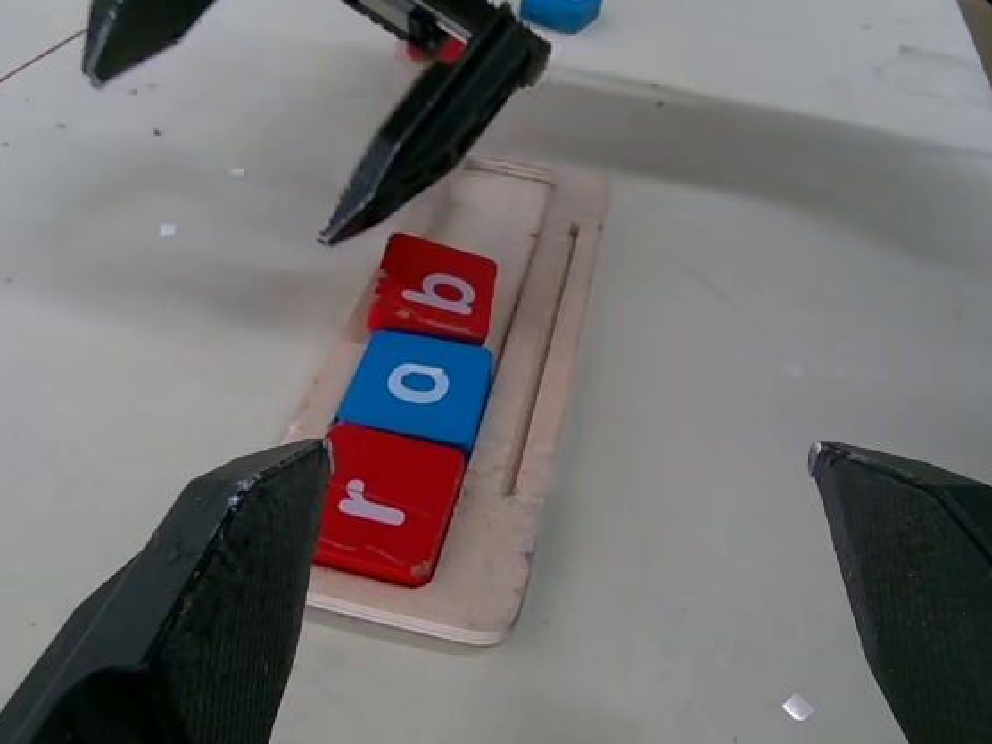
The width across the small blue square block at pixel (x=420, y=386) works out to 3.1 centimeters.
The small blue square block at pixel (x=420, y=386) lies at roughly 16.5 centimeters from the camera.
